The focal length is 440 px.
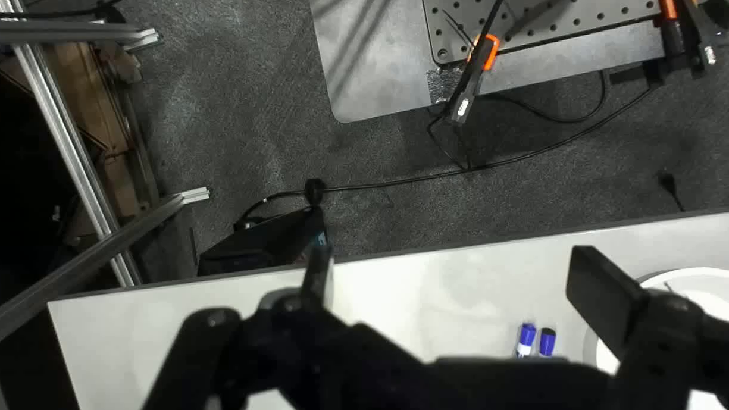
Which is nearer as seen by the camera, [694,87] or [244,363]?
[244,363]

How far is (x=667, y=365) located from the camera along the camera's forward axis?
86 mm

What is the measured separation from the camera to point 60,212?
50.46 inches

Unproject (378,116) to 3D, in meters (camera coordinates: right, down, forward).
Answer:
(0.020, -0.122, 0.600)

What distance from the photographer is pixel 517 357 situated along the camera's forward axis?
600mm

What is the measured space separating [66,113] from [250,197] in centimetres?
57.4

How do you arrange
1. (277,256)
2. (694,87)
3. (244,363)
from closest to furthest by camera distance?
(244,363) < (277,256) < (694,87)

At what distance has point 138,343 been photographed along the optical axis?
71.1 cm

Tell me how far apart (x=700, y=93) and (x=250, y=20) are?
132.8 centimetres

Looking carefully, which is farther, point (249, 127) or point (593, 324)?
point (249, 127)

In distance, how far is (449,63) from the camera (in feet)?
1.849

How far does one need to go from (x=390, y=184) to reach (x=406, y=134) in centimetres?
16.6

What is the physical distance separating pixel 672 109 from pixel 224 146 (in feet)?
4.471

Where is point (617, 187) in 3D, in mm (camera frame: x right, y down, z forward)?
(740, -52, 1279)

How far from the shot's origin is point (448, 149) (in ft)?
4.423

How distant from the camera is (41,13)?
1.465 m

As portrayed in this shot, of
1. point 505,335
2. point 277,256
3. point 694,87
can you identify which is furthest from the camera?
point 694,87

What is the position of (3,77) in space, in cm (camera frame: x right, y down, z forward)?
(-95.6, -34.0, 115.8)

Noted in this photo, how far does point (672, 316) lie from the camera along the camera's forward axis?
0.358 ft

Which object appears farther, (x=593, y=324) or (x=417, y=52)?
(x=417, y=52)

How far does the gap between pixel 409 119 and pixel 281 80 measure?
0.432m

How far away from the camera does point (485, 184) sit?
1.348m

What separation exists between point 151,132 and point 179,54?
0.951 feet
